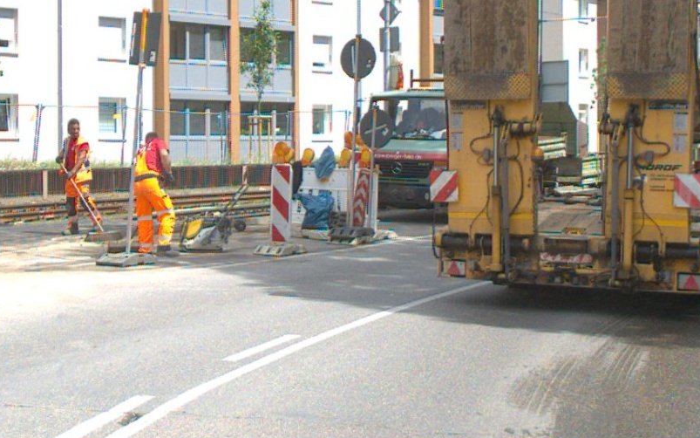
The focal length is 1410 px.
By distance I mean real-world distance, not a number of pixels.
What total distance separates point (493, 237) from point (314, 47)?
141 feet

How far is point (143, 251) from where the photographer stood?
18.6 m

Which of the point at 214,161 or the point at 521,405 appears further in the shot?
the point at 214,161

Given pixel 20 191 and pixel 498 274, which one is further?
pixel 20 191

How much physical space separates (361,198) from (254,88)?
1182 inches

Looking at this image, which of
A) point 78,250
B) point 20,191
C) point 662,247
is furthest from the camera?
point 20,191

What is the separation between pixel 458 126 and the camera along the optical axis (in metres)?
13.4

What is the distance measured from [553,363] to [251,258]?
26.6 feet

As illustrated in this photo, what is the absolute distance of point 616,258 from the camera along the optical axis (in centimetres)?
1295

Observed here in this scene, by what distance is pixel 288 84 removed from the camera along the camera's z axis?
5385cm

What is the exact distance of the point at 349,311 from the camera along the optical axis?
13.1m

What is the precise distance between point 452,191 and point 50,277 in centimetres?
457

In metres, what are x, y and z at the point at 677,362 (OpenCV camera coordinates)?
(2.31, 0.96, 10.42)

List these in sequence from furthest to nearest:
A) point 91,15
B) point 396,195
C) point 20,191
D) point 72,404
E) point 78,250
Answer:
point 91,15
point 20,191
point 396,195
point 78,250
point 72,404

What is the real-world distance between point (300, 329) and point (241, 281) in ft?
12.3

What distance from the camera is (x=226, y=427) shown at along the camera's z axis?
7795 mm

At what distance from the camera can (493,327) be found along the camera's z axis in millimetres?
12040

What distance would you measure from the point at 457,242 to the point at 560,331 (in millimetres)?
1808

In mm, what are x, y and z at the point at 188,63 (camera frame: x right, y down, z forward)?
(-5701, -5243, 49461)

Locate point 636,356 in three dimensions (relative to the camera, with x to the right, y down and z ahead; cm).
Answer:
(212, 97, 1089)

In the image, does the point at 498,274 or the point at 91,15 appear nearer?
the point at 498,274

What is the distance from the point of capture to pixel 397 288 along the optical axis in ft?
49.9

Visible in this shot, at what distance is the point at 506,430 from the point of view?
25.9ft
